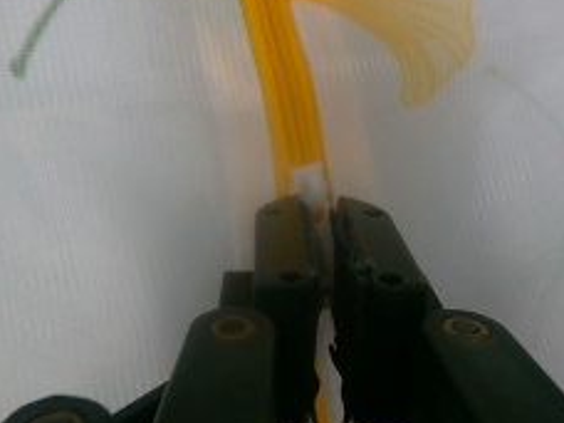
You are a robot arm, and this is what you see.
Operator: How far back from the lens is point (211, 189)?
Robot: about 9.6 cm
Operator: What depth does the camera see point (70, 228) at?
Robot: about 11.0 cm
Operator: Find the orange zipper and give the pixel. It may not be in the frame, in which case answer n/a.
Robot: (273, 45)
